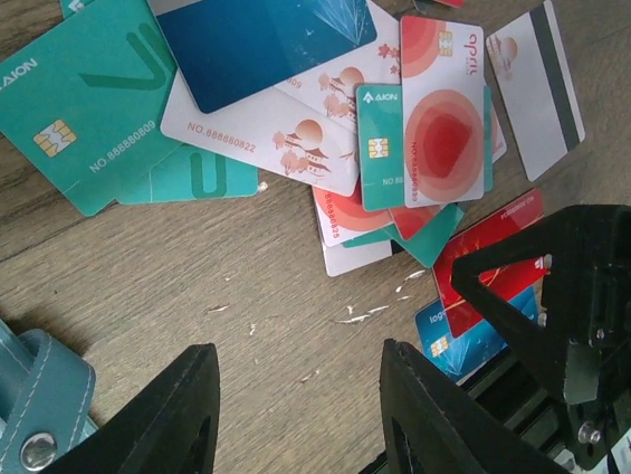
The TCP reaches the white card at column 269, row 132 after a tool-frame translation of 1.2 cm left, 2.6 cm up and 9.9 cm forward.
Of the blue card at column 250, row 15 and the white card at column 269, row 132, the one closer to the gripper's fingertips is the white card.
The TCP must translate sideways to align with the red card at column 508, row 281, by 12.0 cm right.
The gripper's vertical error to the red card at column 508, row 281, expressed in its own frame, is 7.1 cm down.
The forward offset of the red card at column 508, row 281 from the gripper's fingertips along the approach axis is 13.8 cm.
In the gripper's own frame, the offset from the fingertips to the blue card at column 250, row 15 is 1.9 cm left, 6.9 cm up and 10.7 cm forward.
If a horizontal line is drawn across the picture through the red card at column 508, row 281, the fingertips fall below it.
